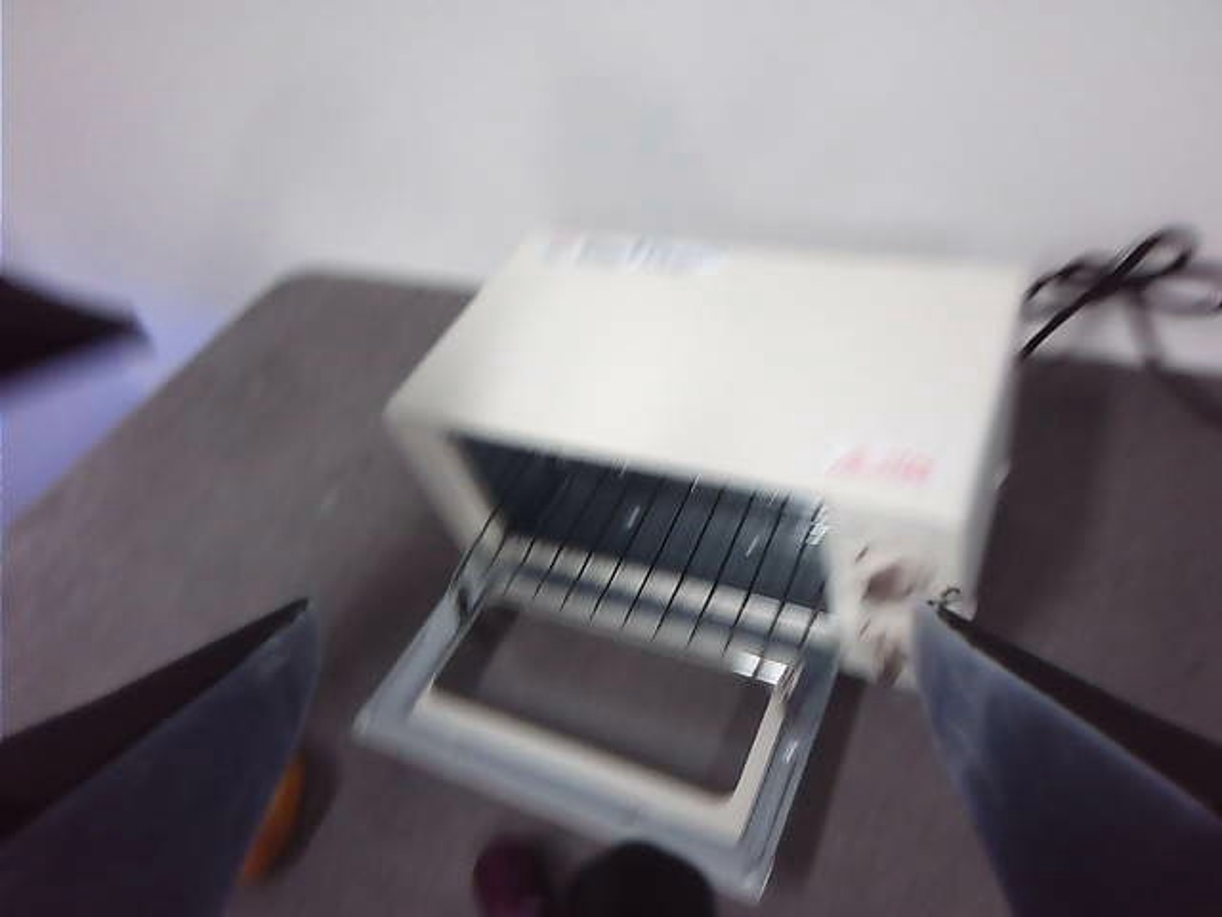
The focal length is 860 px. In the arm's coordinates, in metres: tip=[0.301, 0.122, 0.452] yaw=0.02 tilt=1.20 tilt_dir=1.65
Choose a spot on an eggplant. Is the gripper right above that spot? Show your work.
Eggplant: at (512, 881)
Going straight down, the gripper lands: below the image
Error right in the image ~ -0.128 m
Error up in the image ~ 0.127 m
Image right, in the arm's axes = (cos(yaw), sin(yaw)) = (cos(0.02), sin(0.02)) = (1.000, 0.020)
Image up, in the arm's axes = (-sin(yaw), cos(yaw)) = (-0.020, 1.000)
Move = error right * image right + error up * image up = -0.128 * (1.000, 0.020) + 0.127 * (-0.020, 1.000) = (-0.131, 0.124) m
New position = tip + move = (0.301, 0.122) + (-0.131, 0.124) = (0.170, 0.246) m
Distance to move = sqrt((-0.131)**2 + 0.124**2) = 0.180 m
Lined up (within 0.02 m)? 0.180 >= 0.02, so no
